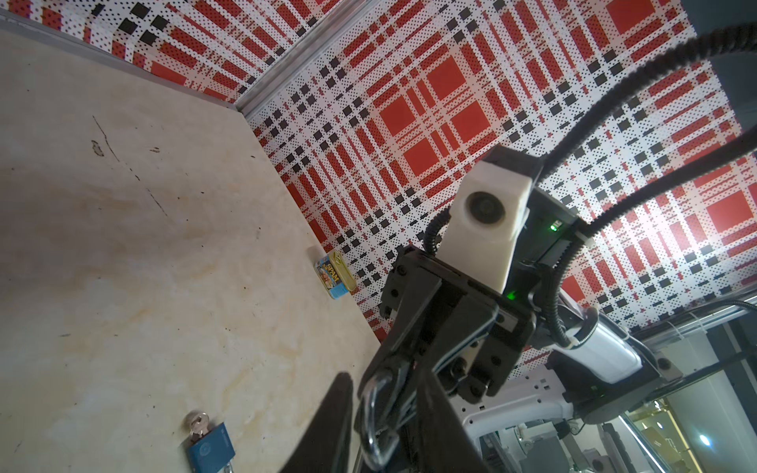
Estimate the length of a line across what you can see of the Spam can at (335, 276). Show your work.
True span ≈ 9.3 cm
Endpoints: (325, 256), (345, 294)
Span in the image = √((345 - 325)² + (294 - 256)²) = 43 px
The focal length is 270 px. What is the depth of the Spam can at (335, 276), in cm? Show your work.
Depth = focal length · true span / span in the image = 270 · 9.3 / 43 = 58.4 cm
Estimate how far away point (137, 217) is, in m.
0.329
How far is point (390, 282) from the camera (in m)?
0.200
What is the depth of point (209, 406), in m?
0.297
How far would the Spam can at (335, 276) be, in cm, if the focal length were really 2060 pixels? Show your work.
Depth = focal length · true span / span in the image = 2060 · 9.3 / 43 = 445.5 cm
